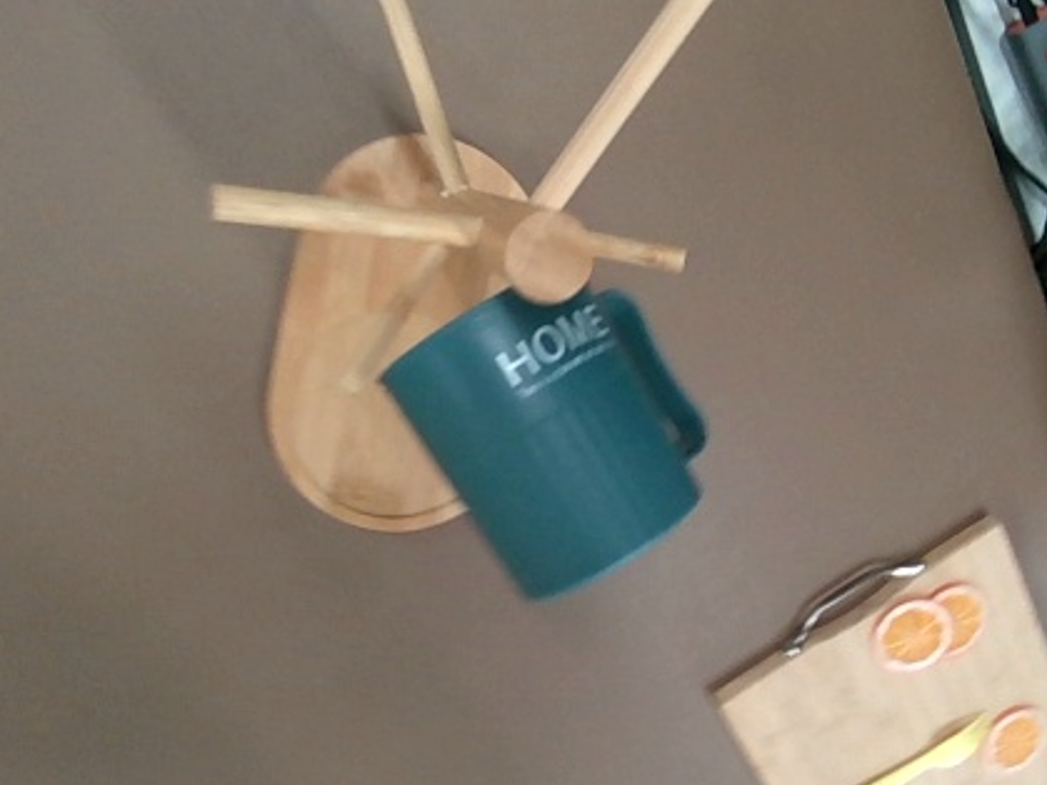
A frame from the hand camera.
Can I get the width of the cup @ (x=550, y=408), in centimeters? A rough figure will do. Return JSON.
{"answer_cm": 9}
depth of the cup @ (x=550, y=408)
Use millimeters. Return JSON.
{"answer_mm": 314}
